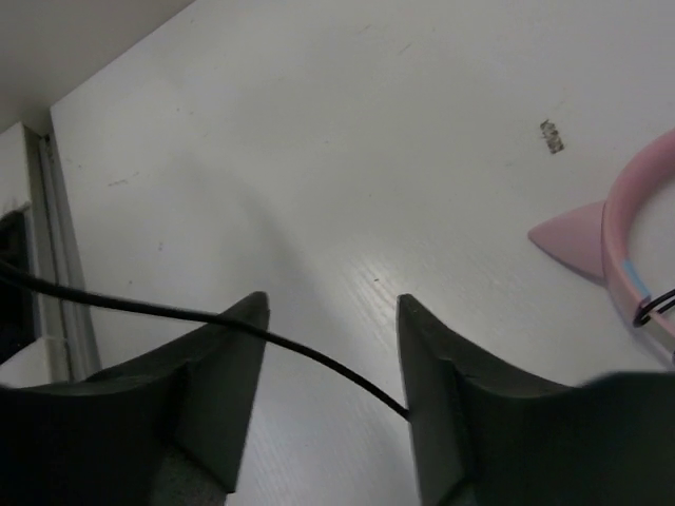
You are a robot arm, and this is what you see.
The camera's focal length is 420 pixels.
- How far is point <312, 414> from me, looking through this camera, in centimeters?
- I'd say 25.7cm.
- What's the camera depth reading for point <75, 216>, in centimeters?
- It's roughly 44.5cm from the lens.
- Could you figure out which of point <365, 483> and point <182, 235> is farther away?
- That's point <182, 235>.
